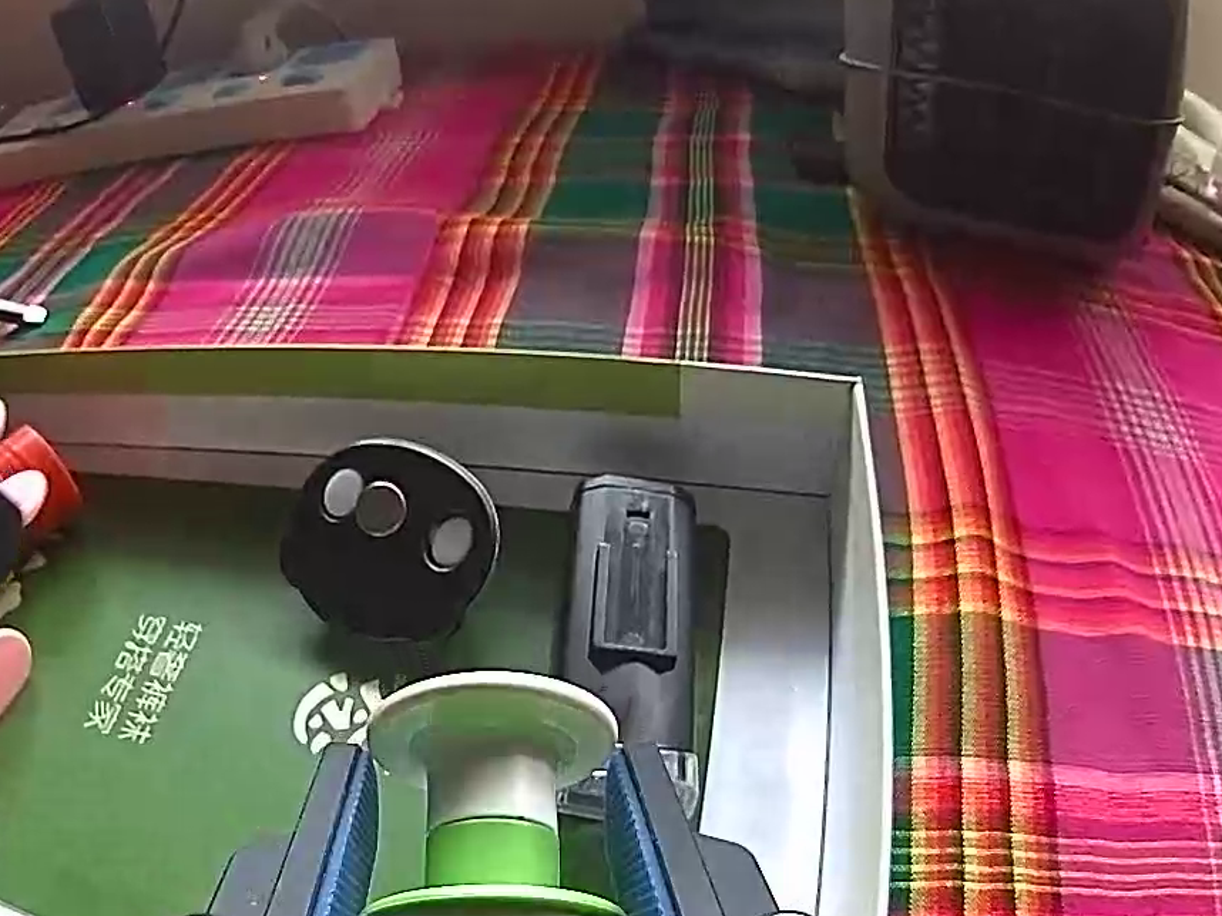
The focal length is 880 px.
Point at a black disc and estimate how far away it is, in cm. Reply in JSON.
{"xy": [396, 537], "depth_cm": 17.6}
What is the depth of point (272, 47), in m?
0.392
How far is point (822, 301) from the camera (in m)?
0.246
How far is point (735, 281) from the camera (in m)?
0.252
